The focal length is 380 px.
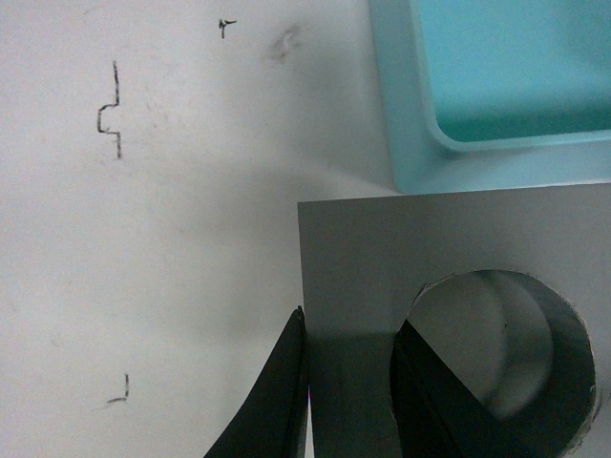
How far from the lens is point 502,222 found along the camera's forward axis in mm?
92

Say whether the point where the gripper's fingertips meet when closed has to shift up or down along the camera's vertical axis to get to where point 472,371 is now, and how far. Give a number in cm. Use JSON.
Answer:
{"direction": "down", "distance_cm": 1.9}

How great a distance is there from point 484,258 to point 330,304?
3.9cm

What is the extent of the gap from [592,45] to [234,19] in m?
0.247

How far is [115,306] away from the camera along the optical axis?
23.7 cm

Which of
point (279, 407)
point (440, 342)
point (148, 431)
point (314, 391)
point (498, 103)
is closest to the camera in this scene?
point (279, 407)

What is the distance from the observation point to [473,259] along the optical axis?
9.2 centimetres

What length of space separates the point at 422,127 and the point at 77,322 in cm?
22.9

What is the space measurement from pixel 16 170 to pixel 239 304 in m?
0.176

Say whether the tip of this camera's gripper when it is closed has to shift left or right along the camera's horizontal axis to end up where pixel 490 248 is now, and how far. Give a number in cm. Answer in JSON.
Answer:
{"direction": "right", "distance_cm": 3.6}

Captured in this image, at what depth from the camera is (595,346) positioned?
9.3cm

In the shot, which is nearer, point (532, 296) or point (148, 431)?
point (532, 296)

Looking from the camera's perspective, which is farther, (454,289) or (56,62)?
(56,62)

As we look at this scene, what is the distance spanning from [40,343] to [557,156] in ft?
0.987

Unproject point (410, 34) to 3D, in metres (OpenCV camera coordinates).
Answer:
(0.044, -0.084, 0.159)

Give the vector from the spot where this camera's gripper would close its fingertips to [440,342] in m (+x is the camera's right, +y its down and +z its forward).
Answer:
(0.031, 0.010, 0.010)

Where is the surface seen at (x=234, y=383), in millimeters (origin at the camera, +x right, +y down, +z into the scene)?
(-43, 89, 228)

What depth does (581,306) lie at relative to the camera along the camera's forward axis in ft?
0.305

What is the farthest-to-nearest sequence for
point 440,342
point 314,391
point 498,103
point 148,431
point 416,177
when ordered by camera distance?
1. point 498,103
2. point 148,431
3. point 416,177
4. point 440,342
5. point 314,391

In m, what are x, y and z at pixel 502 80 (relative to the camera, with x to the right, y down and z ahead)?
(0.133, -0.104, 0.255)

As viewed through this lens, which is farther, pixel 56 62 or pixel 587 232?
pixel 56 62

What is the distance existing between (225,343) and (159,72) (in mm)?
188

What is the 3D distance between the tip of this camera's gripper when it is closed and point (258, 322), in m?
0.141

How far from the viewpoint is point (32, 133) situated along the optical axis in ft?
0.843

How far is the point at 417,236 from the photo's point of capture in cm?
9.1

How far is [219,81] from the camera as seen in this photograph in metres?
0.260

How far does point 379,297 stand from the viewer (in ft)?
0.297
